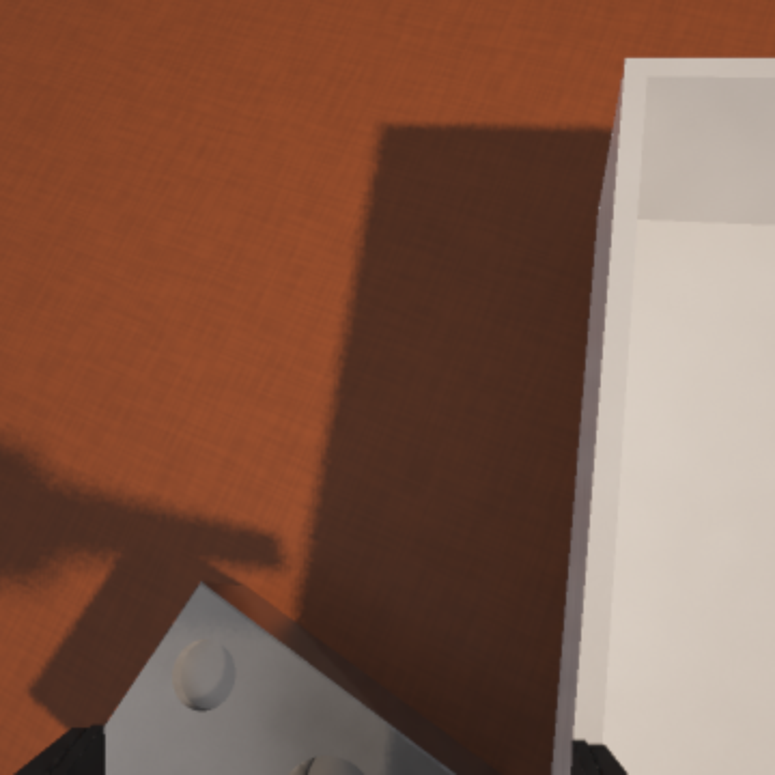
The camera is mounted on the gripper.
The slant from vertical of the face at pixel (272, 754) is 90°.
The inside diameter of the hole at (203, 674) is 1.4 cm.
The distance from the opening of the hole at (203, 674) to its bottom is 0.4 cm.
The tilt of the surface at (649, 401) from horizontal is 0°.
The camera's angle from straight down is 20°.
